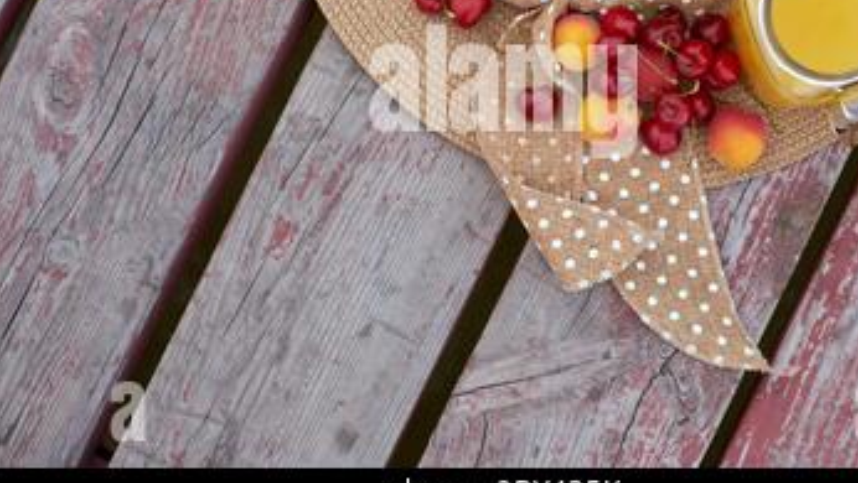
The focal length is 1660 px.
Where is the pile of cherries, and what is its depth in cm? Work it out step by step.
Position in the image: (673, 70)
Edge pixels: (655, 16), (693, 125)
Size in the image = √((693 - 655)² + (125 - 16)²) = 115 px
True size ≈ 6.5 cm
Distance from the camera = focal length × true size / size in the image = 1660 × 6.5 / 115 = 93.8 cm
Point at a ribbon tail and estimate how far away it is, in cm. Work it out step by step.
Position in the image: (690, 293)
Edge pixels: (695, 159), (722, 367)
Size in the image = √((722 - 695)² + (367 - 159)²) = 210 px
True size ≈ 12.3 cm
Distance from the camera = focal length × true size / size in the image = 1660 × 12.3 / 210 = 97.2 cm
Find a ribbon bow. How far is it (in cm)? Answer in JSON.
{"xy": [636, 187], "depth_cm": 95.5}
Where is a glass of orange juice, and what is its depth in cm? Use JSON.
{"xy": [819, 33], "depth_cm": 89.9}
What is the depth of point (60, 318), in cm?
100.3
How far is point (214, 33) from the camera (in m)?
1.006
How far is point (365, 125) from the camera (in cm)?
99.7
